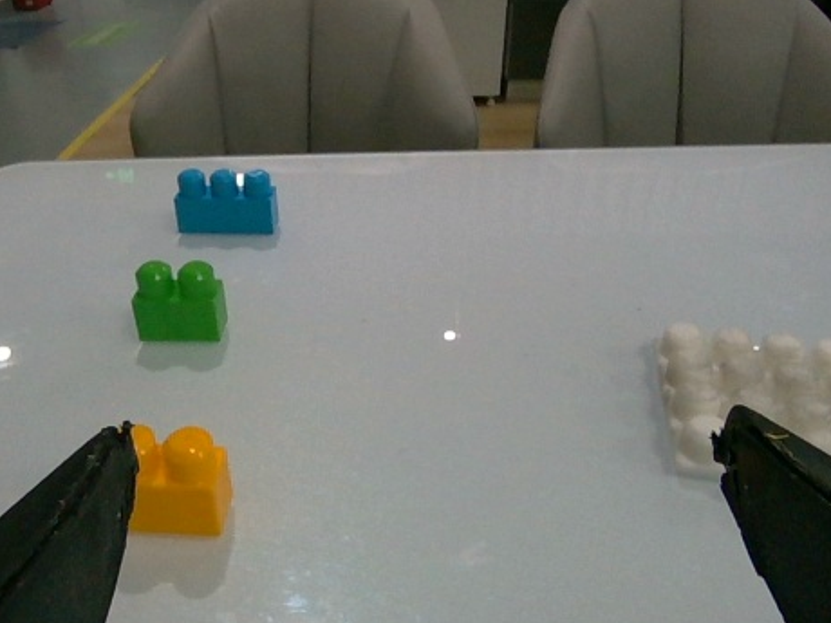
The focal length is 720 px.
On the wrist cam picture, the yellow block is away from where the fingers aim, vertically, by 218 mm down.
The left-right offset of the yellow block with respect to the end effector is 93 mm left.
The forward offset of the yellow block from the gripper's fingertips along the gripper's axis is 192 mm.
